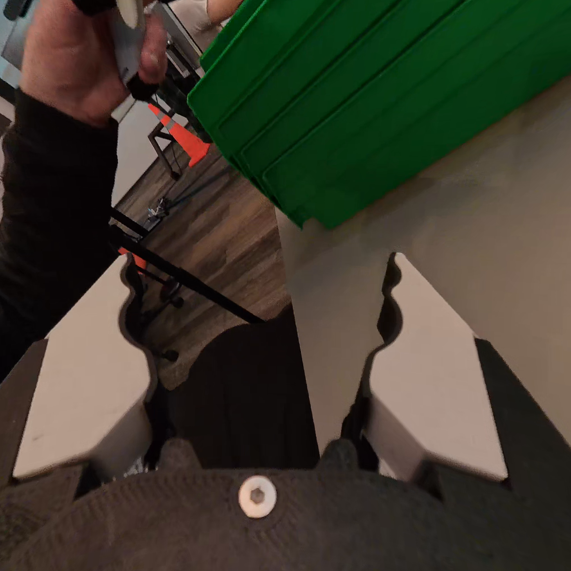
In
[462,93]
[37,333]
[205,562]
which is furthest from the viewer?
[37,333]

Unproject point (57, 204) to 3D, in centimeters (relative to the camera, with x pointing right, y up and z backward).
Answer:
(-22.2, 7.8, -28.6)

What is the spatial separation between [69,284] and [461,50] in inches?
15.53

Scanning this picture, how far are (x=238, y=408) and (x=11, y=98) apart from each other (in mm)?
627

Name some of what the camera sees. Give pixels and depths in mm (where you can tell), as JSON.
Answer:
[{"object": "bins", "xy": [394, 65], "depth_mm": 219}, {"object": "orange cone", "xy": [187, 139]}]

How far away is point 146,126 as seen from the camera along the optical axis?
14.711 ft

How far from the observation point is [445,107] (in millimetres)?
248

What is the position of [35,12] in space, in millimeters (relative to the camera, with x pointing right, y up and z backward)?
(-184, 200, -213)

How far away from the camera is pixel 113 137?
0.298 meters

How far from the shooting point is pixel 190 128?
3.523 meters

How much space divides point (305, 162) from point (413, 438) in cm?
24.0

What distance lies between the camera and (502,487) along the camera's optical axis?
0.059 meters

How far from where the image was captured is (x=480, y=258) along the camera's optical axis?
22.1 cm

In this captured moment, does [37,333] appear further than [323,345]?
Yes

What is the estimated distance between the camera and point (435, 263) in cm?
24.0

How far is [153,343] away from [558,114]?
6.855 ft

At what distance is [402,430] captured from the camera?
6.6cm

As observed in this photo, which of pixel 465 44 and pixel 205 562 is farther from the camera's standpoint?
pixel 465 44
